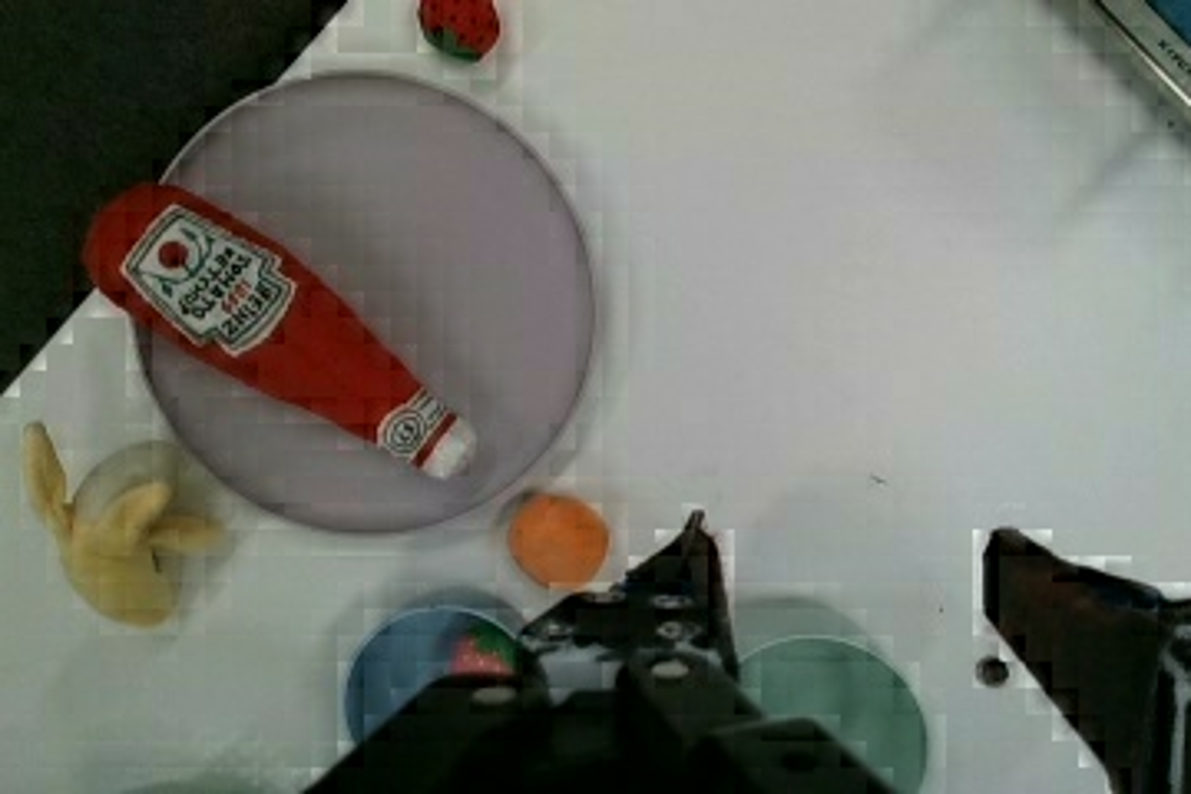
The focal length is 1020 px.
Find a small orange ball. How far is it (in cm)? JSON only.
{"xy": [557, 537], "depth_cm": 55.3}
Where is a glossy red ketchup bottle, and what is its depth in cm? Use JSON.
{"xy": [272, 332], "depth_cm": 50.5}
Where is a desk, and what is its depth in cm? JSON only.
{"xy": [865, 332], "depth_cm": 57.7}
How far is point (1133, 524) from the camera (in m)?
0.579
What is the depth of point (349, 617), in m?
0.567
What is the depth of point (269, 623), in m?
0.566
